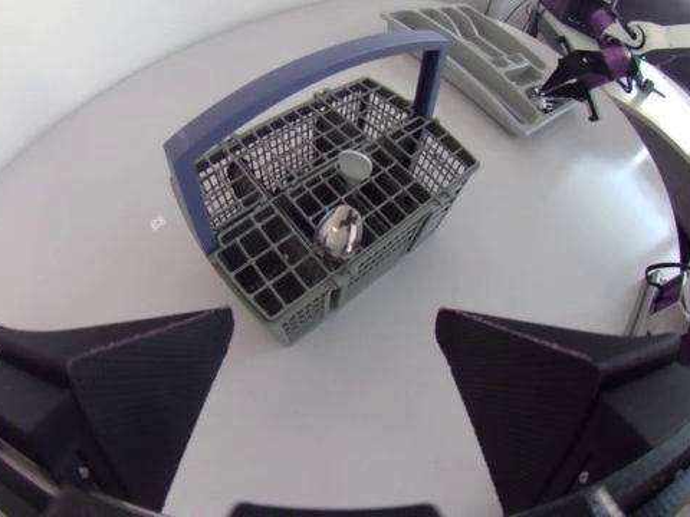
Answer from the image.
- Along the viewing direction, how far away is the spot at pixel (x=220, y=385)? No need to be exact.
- 28 centimeters
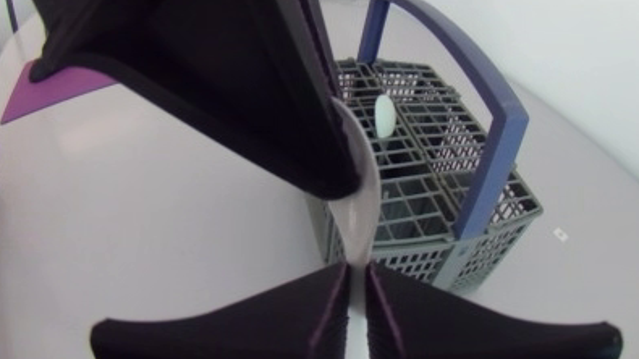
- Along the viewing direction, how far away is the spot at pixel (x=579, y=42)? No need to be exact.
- 49 centimeters
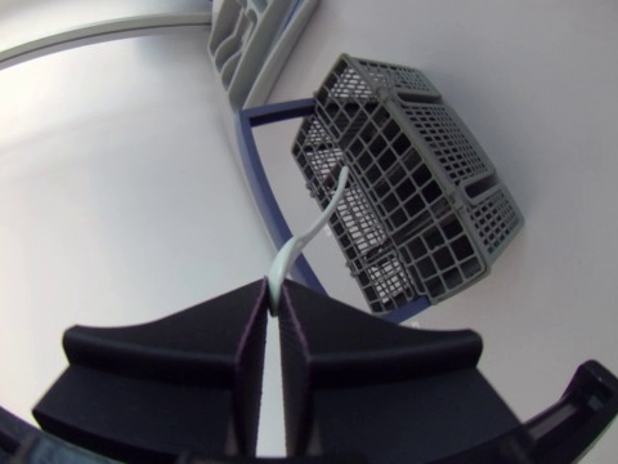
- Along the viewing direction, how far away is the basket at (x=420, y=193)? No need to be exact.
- 21 centimeters
